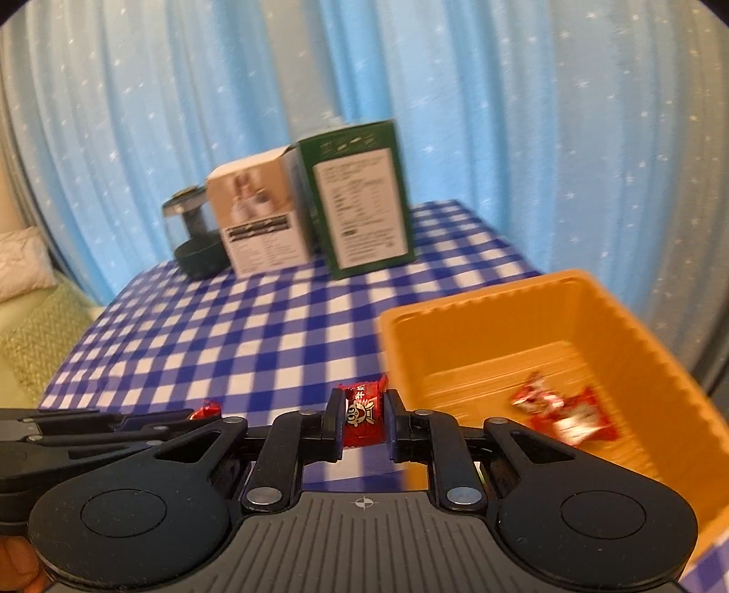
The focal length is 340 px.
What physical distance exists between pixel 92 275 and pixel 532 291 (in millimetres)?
1539

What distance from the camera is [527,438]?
0.077 m

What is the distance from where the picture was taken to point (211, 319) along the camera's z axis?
0.466 m

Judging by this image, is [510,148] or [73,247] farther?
[73,247]

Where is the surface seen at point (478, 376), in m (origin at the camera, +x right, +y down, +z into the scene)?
(0.104, 0.055, 0.295)

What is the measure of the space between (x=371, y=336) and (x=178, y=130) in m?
0.774

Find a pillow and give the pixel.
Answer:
[22, 328]

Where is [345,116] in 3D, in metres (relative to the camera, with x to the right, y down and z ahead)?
(-0.037, -0.417, 0.630)

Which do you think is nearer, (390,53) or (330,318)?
(330,318)

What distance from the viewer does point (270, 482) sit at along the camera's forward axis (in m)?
0.061

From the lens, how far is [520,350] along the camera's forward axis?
304 mm

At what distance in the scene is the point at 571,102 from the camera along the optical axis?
507 mm

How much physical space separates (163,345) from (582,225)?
0.875 m

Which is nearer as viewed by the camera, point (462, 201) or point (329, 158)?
point (329, 158)

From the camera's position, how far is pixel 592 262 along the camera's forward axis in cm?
69.8

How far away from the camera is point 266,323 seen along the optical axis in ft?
1.399

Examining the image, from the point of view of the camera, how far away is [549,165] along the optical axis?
0.618m

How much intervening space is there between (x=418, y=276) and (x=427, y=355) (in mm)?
171
